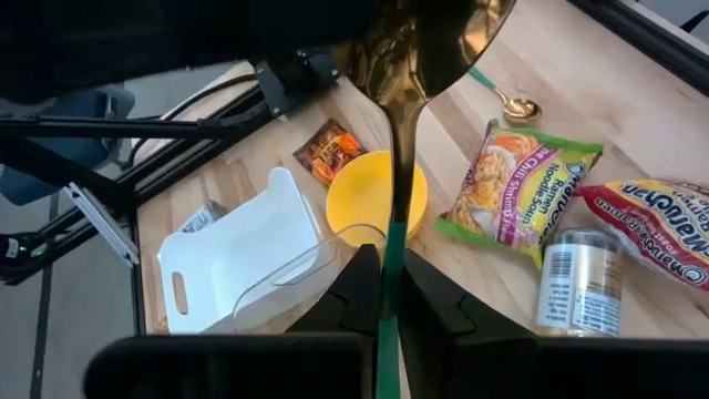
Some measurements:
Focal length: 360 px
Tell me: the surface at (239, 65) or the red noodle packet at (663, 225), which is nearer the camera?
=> the red noodle packet at (663, 225)
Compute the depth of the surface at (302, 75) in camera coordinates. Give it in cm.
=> roughly 55.0 centimetres
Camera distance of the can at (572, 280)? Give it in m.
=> roughly 0.292 metres
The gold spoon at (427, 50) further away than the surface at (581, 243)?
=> no
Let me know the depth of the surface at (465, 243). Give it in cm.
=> roughly 39.3 centimetres
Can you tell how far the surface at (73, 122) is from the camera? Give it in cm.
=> roughly 47.2 centimetres
